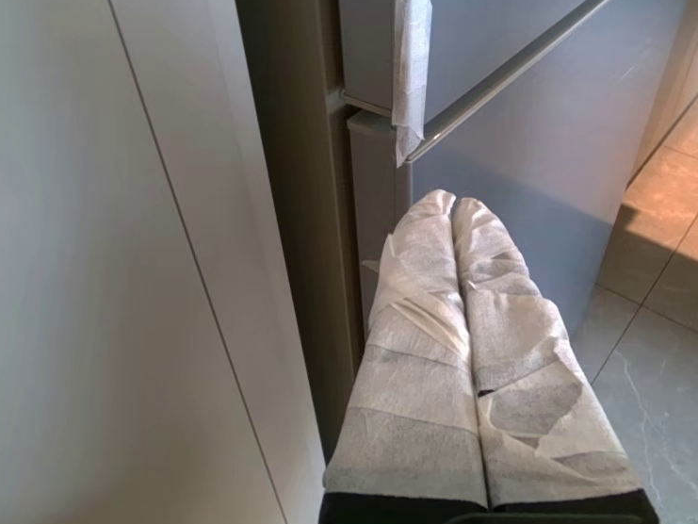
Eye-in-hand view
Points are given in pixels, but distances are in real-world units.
Please determine how far apart the spot at pixel (x=102, y=246) and the spot at pixel (x=207, y=415) are. Roughly is fine.
Answer: 192mm
Which is the closer of the two, the spot at pixel (x=491, y=110) or the spot at pixel (x=315, y=312)?
Answer: The spot at pixel (x=491, y=110)
Please report the distance between the lens and the spot at pixel (x=464, y=13). Roughly is fine.
Answer: 339mm
Distance of the spot at pixel (x=543, y=112) from camera < 800mm? Reply YES or NO.
Answer: YES
Compute the depth of the spot at pixel (x=185, y=333) in camera coordinates. Roughly is fine.
Answer: 403mm
How far is the spot at pixel (x=491, y=110) away from the spot at pixel (x=185, y=333)? Roughly is fine.
Answer: 249mm
How far does the camera sit from the spot at pixel (x=207, y=415)? Roughly is fine.
Answer: 469mm
Guess how far the spot at pixel (x=102, y=246) is from the lens. Roughly is fine.
Answer: 321mm
